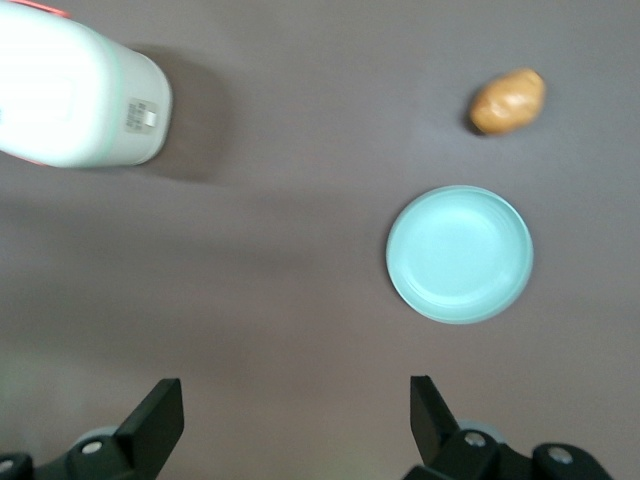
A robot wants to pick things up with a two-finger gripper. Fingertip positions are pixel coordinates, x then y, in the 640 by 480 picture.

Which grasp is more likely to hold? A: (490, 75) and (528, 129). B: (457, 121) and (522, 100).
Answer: A

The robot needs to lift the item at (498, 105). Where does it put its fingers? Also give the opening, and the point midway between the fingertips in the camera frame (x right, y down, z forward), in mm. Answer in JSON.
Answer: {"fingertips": [[493, 73], [516, 136]], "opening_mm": 87, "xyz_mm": [237, -178, 503]}

